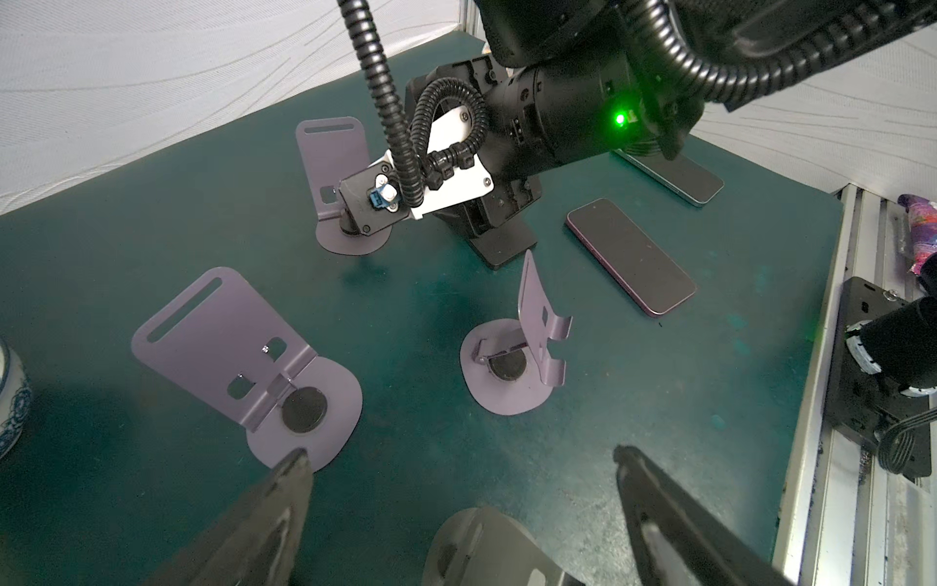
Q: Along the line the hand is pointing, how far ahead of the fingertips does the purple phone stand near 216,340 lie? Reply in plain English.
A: For the fingertips to be even with the purple phone stand near 216,340, the arm must advance 9.1 cm.
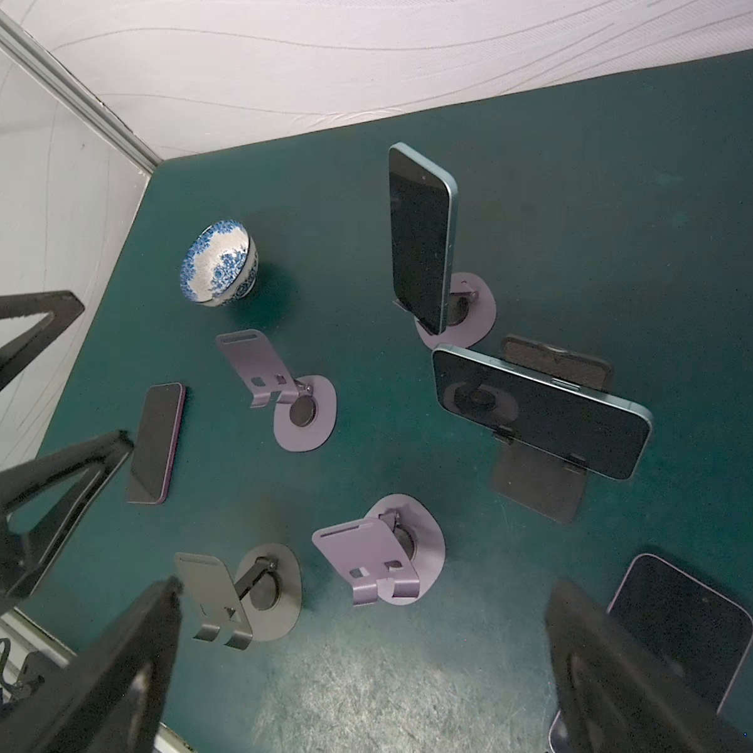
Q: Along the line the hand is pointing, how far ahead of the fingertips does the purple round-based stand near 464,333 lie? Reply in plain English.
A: For the fingertips to be even with the purple round-based stand near 464,333, the arm must advance 33.3 cm.
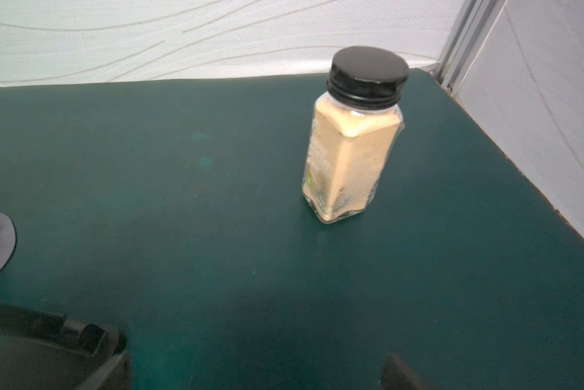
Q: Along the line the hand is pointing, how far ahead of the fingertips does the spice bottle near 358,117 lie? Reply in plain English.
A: For the fingertips to be even with the spice bottle near 358,117, the arm must advance 9.0 cm.
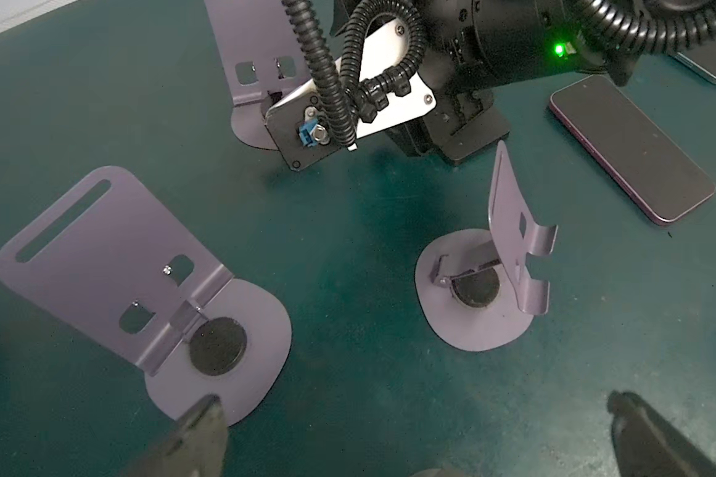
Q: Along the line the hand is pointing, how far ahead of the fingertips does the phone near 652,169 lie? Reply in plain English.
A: For the fingertips to be even with the phone near 652,169, the arm must advance 25.8 cm.
